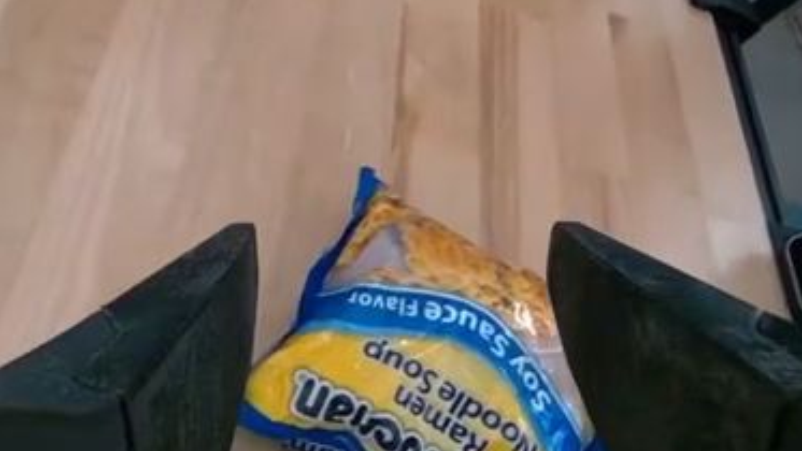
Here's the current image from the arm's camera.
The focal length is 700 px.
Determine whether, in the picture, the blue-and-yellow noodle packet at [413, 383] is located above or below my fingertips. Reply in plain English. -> In the picture, the blue-and-yellow noodle packet at [413, 383] is below the fingertips.
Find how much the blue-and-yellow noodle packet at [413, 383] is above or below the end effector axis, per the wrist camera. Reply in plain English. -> 9.9 centimetres down relative to the gripper axis.
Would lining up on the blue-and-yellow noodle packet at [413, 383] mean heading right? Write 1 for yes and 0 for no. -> 1
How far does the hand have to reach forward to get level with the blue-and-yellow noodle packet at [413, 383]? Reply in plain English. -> 9.4 centimetres along the approach axis.
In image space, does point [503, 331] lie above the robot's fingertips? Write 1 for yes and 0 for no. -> 0.
